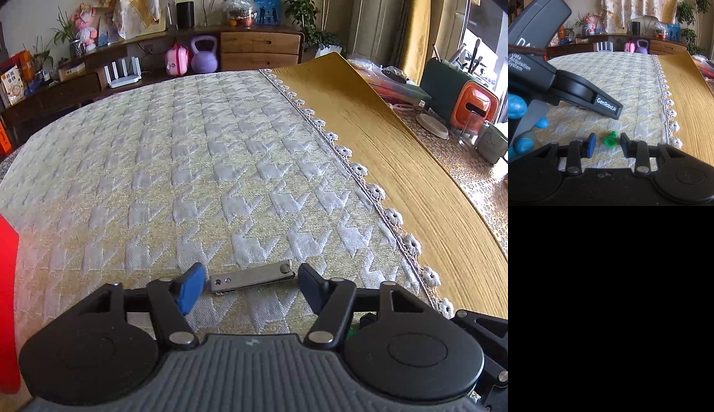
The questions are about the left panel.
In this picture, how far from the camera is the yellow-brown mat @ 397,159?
around 27.3 centimeters
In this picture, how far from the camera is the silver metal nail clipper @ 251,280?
around 15.8 centimeters
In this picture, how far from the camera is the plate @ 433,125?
around 35.6 centimeters
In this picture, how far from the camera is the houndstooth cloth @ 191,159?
around 25.1 centimeters
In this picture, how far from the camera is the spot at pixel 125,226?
around 18.9 centimeters
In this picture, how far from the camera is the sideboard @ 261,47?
around 123.2 centimeters
